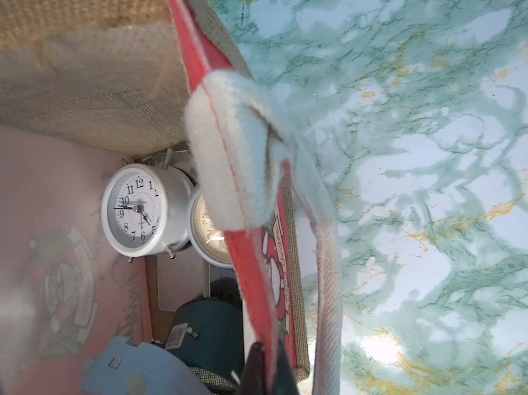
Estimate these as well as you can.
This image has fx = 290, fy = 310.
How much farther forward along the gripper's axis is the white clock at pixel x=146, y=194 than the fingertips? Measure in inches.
The white clock at pixel x=146, y=194 is 7.1 in ahead.
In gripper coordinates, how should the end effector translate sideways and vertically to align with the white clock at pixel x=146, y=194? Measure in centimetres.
Shift 10.3 cm to the left and 3.3 cm down.
